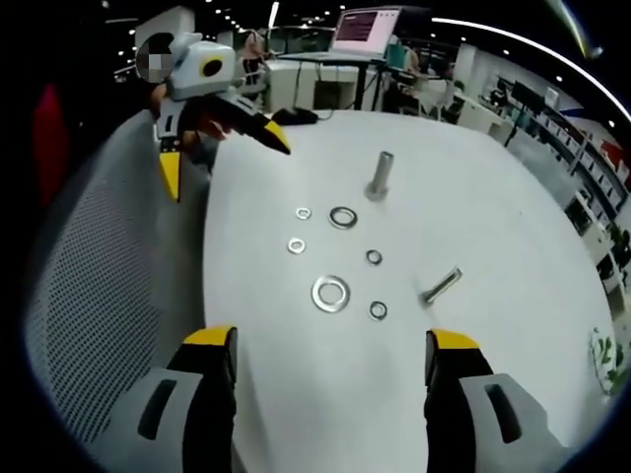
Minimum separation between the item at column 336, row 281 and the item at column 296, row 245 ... 1.4 inches
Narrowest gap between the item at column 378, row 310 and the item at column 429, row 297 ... 1.6 inches
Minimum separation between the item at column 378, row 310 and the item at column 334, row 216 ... 3.6 inches
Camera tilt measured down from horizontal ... 51 degrees
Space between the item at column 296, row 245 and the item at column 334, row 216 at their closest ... 1.7 inches
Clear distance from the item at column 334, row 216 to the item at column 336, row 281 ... 2.5 inches
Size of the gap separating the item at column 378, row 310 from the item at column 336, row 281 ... 0.8 inches
